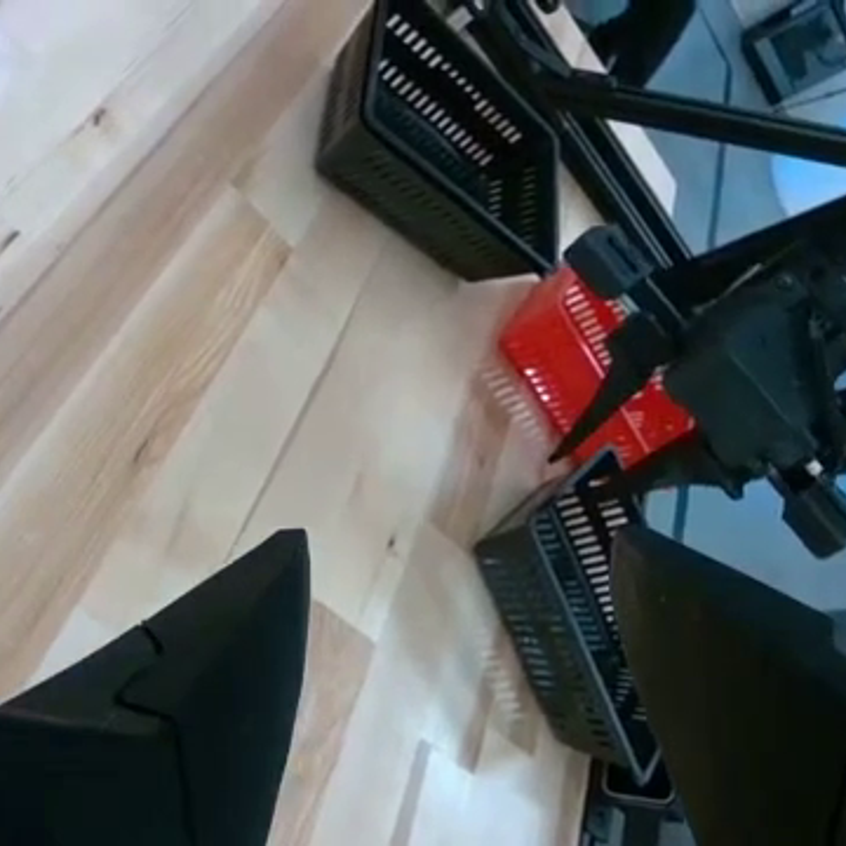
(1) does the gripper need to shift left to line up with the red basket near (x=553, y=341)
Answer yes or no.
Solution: No.
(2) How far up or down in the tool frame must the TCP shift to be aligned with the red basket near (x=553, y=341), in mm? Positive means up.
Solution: -56
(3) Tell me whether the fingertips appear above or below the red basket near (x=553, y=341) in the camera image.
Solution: Below.
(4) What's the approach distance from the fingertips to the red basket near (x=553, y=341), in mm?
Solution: 378
